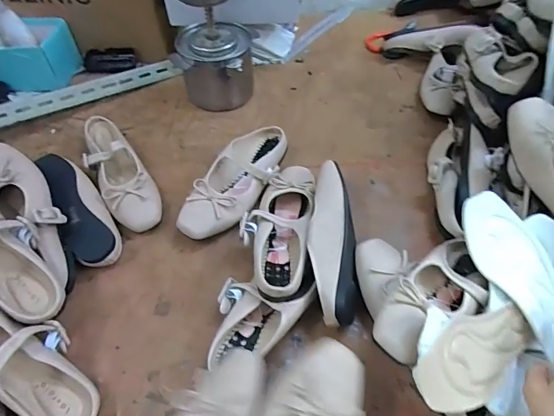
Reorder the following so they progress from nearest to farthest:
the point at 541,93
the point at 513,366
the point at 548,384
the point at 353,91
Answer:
the point at 548,384, the point at 513,366, the point at 541,93, the point at 353,91

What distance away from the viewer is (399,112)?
743 millimetres

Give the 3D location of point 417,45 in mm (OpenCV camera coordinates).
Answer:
(299, -345, 794)

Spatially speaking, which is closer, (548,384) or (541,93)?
(548,384)

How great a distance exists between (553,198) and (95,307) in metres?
0.59

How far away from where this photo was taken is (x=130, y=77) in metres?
0.75

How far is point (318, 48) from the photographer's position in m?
0.89

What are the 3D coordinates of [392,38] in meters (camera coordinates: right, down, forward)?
(0.254, -0.372, 0.823)

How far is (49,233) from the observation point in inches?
19.15

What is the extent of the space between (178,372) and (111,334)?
0.10m

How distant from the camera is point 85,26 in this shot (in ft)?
2.55

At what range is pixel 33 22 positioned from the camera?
77.6 centimetres

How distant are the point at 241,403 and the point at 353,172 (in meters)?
0.40

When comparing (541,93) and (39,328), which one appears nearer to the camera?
(39,328)

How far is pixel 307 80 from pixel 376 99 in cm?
15.2

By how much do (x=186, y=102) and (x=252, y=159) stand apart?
0.732 feet

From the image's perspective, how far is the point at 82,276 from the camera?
0.51 metres

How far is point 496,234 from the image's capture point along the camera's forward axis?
0.43m

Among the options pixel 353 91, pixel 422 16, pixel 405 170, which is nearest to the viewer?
pixel 405 170

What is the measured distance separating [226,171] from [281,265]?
0.20 m

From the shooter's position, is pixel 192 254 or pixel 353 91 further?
pixel 353 91

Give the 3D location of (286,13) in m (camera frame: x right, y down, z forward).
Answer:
(0.022, -0.429, 0.827)

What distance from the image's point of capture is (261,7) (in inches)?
31.07
